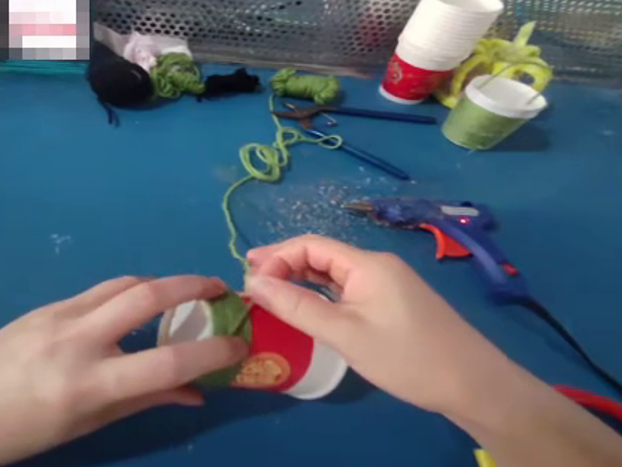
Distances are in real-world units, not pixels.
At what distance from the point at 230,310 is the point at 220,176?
7.57 inches

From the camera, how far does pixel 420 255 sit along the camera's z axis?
0.40 m

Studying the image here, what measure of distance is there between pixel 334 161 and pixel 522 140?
230mm

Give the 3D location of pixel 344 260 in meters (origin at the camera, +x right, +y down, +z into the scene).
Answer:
(0.014, 0.014, 0.228)

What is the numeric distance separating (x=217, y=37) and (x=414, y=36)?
0.22 m

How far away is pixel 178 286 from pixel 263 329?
0.05 metres

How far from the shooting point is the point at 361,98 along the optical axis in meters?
0.52

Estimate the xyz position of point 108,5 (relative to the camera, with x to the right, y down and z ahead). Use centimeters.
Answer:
(-21.0, -31.8, 42.4)

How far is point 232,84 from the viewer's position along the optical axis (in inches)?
18.61

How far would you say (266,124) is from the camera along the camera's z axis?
0.45 meters

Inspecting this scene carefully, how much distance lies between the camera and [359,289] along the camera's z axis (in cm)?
22.2

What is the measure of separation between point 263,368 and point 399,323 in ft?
0.25

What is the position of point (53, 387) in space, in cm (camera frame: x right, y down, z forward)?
(-9.7, 7.6, 18.5)

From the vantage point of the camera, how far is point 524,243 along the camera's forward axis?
1.414 feet

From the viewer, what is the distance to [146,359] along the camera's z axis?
19.2 centimetres

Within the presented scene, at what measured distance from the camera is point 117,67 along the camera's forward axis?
38.8 centimetres

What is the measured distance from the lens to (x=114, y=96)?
404 mm
